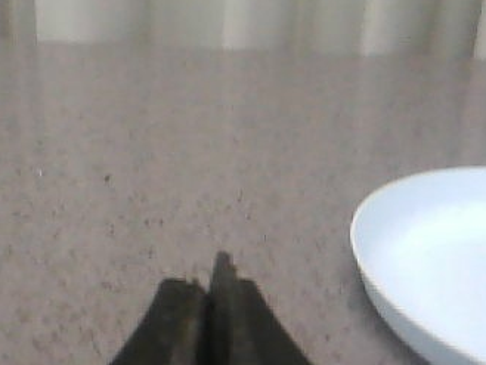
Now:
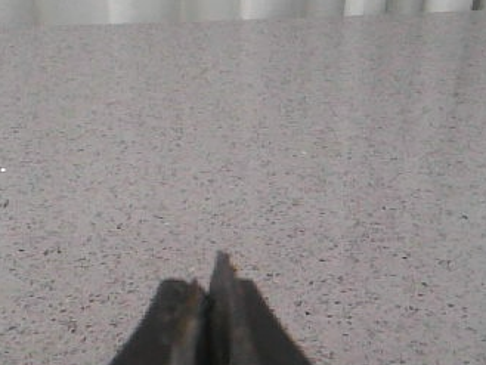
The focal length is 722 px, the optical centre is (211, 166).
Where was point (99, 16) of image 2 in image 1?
[214, 36]
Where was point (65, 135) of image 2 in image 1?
[174, 120]
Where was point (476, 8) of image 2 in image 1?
out of view
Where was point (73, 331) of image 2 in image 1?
hidden
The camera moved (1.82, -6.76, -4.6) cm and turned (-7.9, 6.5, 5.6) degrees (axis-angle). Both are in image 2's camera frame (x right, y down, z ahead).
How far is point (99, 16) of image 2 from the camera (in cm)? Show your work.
Same point in image 1: (214, 36)
Lens distortion: small
Corrected for the turn = (214, 36) rotated by (7.9, -6.5, -5.6) degrees = (112, -67)
Disparity in y = -67 - 16 = -83 px
Pixels from centre = -67 - 166 = -233 px
Depth = (focal length · move down - pixels from centre · move ahead) / disparity = (722 · (-6.76) - (-233) · (-4.6)) / (-83) = (-4880.72 - 1071.8) / (-83) = -5952.52 / (-83) = 71.7 cm
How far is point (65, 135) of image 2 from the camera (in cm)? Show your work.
Same point in image 1: (174, 120)
Lens distortion: small
Corrected for the turn = (174, 120) rotated by (7.9, -6.5, -5.6) degrees = (80, 25)
Disparity in y = 25 - 135 = -110 px
Pixels from centre = 25 - 166 = -141 px
Depth = (focal length · move down - pixels from centre · move ahead) / disparity = (722 · (-6.76) - (-141) · (-4.6)) / (-110) = (-4880.72 - 648.6) / (-110) = -5529.32 / (-110) = 50.3 cm
